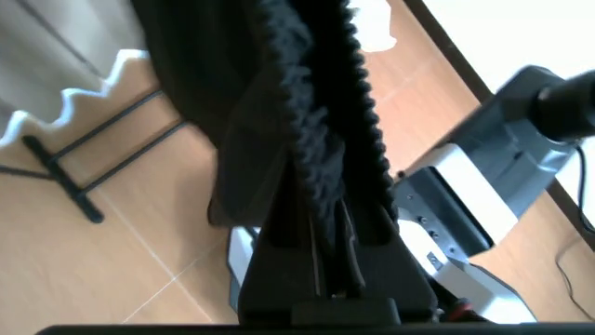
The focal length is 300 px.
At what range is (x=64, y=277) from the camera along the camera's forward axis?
3.596ft

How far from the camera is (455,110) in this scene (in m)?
1.519

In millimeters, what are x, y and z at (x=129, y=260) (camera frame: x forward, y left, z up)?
(1148, 621, -357)

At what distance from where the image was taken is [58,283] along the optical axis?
1090 mm

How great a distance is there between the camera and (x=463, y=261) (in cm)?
42.2

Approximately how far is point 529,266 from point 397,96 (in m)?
1.073

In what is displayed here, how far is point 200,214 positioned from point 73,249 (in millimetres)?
462

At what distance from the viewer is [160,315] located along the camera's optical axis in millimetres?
1141

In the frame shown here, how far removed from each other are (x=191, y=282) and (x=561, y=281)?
1777mm

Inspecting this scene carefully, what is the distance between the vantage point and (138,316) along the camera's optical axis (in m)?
1.125

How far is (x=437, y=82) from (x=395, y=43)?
28.6 cm

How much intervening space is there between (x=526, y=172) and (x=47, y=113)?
1398mm

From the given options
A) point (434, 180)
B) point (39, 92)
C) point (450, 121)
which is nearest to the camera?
point (434, 180)

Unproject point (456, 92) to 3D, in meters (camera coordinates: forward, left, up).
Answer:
(1.534, -0.823, 0.369)

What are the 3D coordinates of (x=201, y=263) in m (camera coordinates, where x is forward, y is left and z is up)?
(1.197, 0.364, -0.385)

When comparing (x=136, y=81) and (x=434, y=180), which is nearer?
(x=434, y=180)

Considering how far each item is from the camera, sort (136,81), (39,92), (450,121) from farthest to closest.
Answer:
(450,121) > (136,81) > (39,92)

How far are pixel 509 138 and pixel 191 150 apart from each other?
108.9 centimetres

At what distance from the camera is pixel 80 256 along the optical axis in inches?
43.95

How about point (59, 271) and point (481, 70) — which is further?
point (481, 70)

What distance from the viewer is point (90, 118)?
1.186m

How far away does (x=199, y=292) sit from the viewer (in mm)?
1180

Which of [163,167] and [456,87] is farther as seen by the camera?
[456,87]
